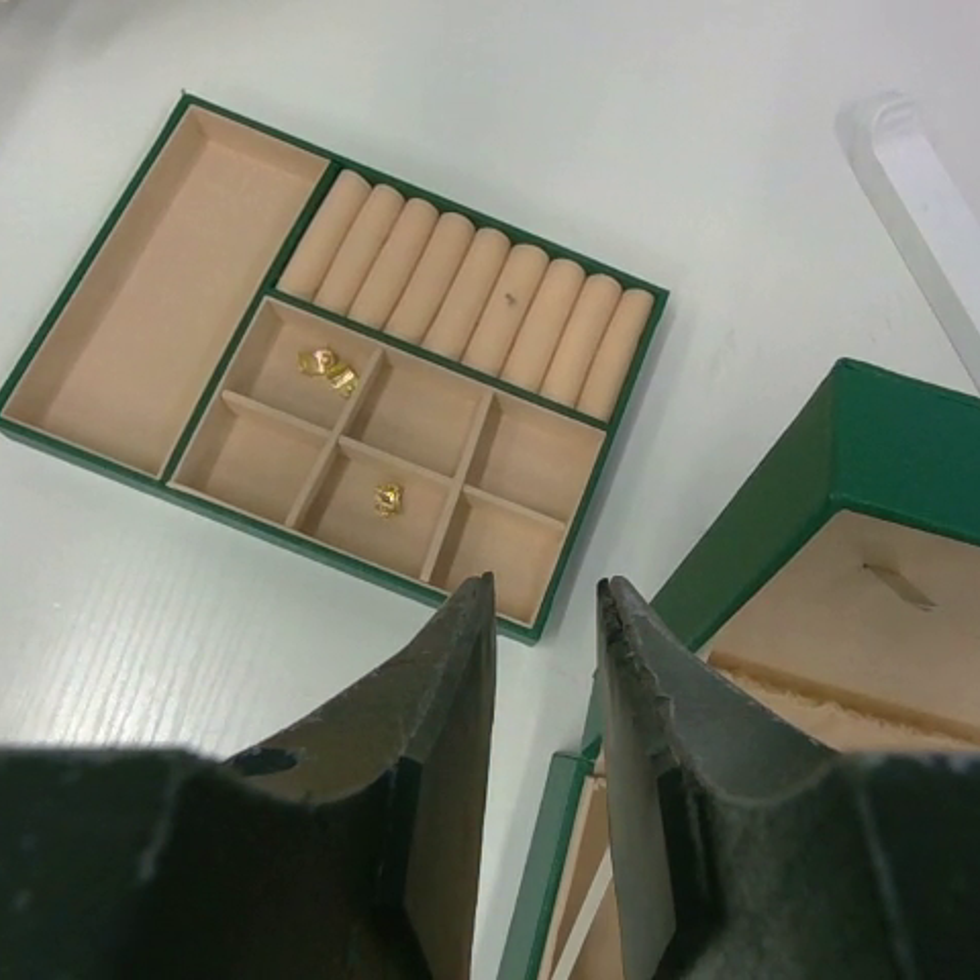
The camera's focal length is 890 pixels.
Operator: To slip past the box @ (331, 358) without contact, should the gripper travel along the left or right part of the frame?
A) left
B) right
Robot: B
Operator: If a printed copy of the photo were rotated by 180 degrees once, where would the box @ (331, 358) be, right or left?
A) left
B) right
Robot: B
